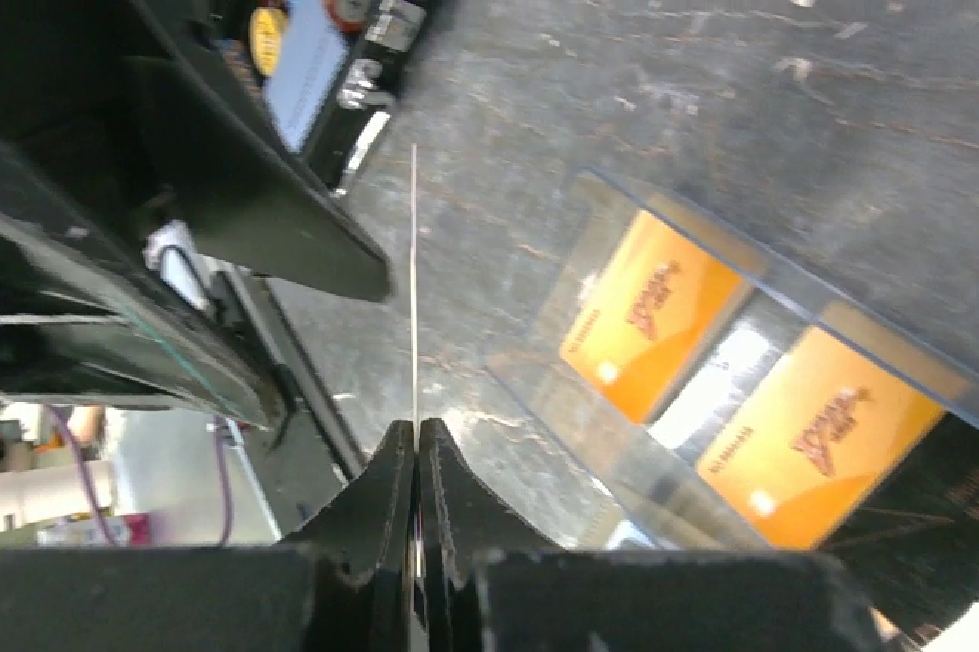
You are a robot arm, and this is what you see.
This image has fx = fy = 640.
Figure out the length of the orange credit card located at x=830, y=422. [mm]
76
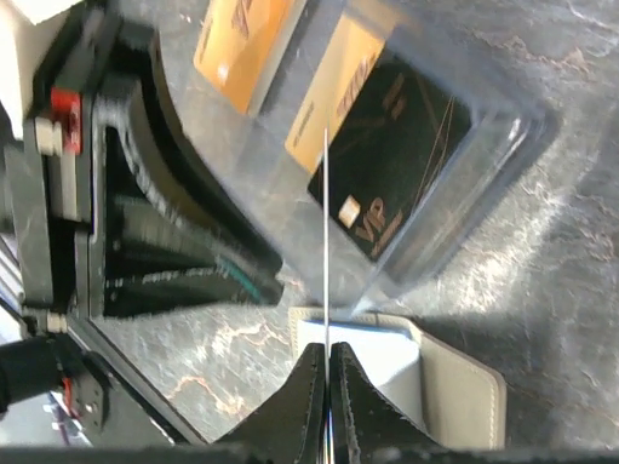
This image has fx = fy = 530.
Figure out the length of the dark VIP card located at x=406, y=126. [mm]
76
